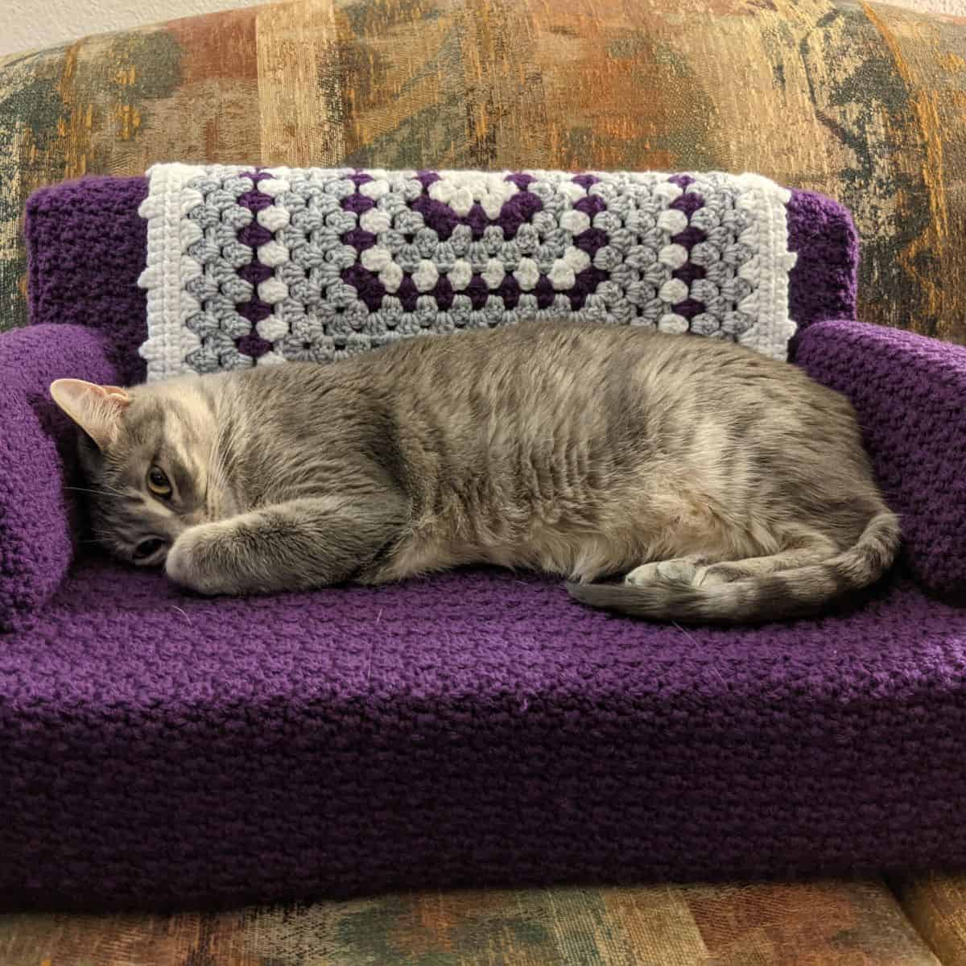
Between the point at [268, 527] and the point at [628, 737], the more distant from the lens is the point at [268, 527].
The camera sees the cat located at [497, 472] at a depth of 0.787 m.
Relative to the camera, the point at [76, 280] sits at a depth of 0.849 m.
